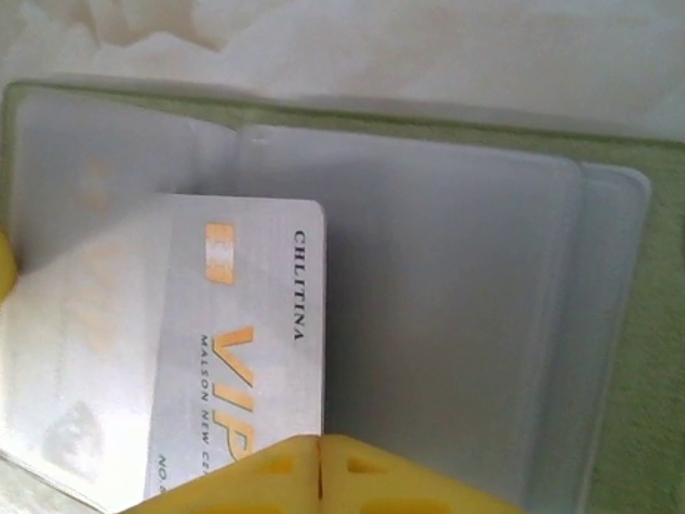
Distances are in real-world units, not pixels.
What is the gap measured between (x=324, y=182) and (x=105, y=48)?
6.7 centimetres

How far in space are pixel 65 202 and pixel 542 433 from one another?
124mm

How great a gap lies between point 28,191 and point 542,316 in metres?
0.131

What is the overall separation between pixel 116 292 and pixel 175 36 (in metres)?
0.062

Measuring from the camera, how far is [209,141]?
0.129m

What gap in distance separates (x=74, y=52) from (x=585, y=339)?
133mm

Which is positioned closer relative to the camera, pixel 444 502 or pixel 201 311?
pixel 444 502

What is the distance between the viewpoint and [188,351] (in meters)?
0.118

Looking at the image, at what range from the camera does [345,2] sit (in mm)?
115

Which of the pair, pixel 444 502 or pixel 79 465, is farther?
pixel 79 465

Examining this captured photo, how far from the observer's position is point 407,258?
0.116 meters

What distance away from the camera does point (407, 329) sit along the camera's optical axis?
11.7cm

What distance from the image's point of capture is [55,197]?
0.148 m

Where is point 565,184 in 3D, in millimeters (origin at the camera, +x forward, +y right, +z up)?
(104, 39, 13)

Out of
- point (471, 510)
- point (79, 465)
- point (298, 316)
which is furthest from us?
point (79, 465)

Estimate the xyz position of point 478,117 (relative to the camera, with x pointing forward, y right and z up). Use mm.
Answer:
(108, 25, 26)

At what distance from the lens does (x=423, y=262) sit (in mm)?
114

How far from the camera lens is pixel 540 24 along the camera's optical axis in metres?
0.103

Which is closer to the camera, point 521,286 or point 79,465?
point 521,286

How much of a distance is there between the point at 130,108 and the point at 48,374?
0.235ft

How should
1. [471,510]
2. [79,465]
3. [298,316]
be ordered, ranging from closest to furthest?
[471,510] < [298,316] < [79,465]

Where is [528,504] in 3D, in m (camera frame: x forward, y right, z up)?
(0.111, 0.035, -0.046)

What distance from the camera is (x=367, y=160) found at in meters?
0.117
